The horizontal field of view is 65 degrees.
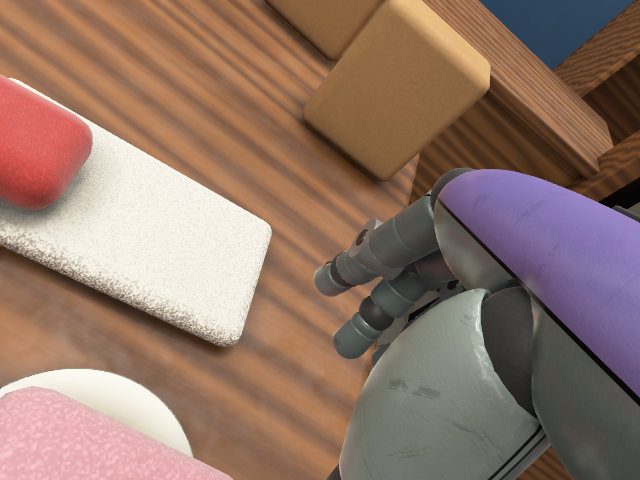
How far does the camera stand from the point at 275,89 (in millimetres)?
747

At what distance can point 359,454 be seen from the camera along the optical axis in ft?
0.294

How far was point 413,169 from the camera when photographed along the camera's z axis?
863 millimetres

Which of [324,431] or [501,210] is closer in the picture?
[501,210]

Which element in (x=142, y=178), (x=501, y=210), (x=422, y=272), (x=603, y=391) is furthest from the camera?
(x=142, y=178)

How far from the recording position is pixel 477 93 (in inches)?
25.21

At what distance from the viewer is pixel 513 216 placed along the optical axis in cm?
9.3

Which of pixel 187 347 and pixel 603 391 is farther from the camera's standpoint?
pixel 187 347

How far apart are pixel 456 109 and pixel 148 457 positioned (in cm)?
54.7

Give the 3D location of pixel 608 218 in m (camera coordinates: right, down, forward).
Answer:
(0.048, -0.004, 0.083)

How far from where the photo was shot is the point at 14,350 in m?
0.377

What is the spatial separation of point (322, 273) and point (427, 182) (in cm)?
170.5

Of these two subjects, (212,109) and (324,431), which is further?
(212,109)

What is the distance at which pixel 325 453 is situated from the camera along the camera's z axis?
0.482 meters

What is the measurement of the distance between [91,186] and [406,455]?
1.436 ft

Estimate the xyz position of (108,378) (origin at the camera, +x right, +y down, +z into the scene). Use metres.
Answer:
(-0.164, 0.107, 0.388)

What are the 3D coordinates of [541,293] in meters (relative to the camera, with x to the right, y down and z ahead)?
(0.033, 0.008, 0.076)

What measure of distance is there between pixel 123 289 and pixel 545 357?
40.7 centimetres

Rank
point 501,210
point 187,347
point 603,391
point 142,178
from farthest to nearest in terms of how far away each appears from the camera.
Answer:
point 142,178 → point 187,347 → point 501,210 → point 603,391

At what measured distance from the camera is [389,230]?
5.95 inches

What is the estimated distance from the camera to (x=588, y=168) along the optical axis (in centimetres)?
159.6

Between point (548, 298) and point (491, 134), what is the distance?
5.585 ft

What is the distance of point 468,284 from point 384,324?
0.086 meters
